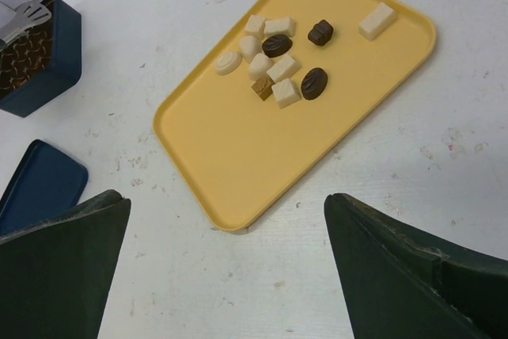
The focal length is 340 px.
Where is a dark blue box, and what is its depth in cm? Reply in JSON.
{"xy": [35, 75], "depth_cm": 59.1}
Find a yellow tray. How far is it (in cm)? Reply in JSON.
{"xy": [244, 145], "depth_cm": 40.7}
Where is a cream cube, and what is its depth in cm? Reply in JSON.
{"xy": [381, 17], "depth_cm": 35.3}
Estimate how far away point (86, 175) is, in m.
0.534
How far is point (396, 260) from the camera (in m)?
0.087
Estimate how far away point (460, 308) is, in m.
0.063
